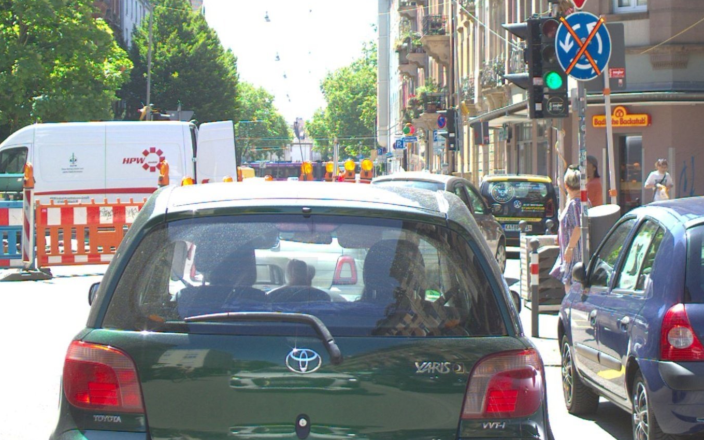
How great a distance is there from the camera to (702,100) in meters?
38.9

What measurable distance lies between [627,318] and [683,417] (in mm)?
877

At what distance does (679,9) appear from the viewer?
40.0 metres

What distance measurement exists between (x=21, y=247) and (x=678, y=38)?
16.6 m

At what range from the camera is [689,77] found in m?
40.1

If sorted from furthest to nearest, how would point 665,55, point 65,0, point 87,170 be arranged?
point 65,0 → point 665,55 → point 87,170

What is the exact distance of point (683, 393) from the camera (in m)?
9.23

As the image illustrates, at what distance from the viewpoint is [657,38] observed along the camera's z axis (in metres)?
40.6

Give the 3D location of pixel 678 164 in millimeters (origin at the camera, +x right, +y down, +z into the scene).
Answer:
(7346, -1256, 40054)

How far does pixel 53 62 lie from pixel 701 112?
16.4 metres

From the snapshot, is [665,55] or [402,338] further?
[665,55]

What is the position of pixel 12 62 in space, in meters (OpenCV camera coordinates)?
(-8.75, -4.01, 45.51)

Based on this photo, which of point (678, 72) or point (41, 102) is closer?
point (678, 72)

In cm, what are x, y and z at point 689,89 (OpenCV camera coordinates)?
(761, -291, 4007)

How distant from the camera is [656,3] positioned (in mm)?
41309

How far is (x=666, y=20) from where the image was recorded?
132 ft

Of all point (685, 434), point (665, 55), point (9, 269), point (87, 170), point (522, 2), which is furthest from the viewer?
point (522, 2)

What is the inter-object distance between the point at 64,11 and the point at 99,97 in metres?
2.66

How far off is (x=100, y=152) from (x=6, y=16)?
10546mm

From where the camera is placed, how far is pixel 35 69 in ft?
148

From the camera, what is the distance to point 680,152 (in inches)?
1577

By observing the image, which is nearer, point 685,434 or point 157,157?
point 685,434

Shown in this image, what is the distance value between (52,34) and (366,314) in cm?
4262
